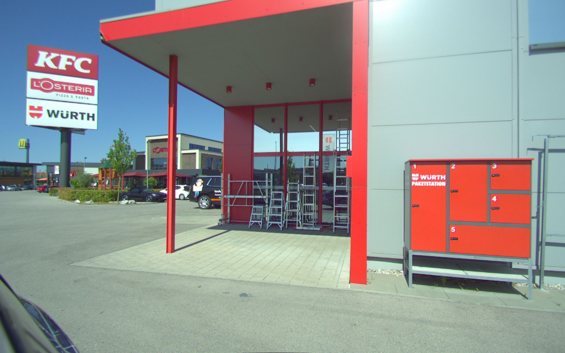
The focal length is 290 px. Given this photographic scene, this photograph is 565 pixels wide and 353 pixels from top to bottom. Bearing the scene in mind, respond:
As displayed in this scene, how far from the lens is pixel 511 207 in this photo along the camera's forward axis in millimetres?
3595

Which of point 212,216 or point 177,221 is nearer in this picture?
point 177,221

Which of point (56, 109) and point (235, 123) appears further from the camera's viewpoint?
point (56, 109)

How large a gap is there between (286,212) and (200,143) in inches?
1756

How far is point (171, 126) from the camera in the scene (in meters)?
6.12

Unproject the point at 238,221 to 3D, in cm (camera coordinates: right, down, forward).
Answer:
(-135, 152, 1001)

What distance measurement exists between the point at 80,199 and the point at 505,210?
30890 mm

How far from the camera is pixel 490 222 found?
3650mm

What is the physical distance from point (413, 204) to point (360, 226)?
17.6ft

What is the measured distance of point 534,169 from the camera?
139 inches

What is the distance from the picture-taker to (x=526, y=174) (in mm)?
3550

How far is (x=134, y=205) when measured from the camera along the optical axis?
72.7 feet

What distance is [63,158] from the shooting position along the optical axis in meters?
41.2

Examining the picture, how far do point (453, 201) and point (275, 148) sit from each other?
6673 mm

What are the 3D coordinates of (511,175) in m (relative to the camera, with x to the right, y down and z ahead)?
(2.86, 0.00, 3.59)

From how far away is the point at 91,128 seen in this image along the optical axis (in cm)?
4148

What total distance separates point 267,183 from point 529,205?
21.4 ft

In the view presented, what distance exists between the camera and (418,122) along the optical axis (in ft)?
14.8

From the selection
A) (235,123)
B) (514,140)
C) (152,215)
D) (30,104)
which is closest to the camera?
(514,140)

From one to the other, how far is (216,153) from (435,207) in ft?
155

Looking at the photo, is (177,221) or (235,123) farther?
(177,221)

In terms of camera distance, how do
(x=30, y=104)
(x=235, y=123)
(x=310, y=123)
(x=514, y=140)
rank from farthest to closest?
1. (x=30, y=104)
2. (x=310, y=123)
3. (x=235, y=123)
4. (x=514, y=140)

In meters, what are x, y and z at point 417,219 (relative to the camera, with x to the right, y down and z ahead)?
(2.10, 0.64, 4.42)
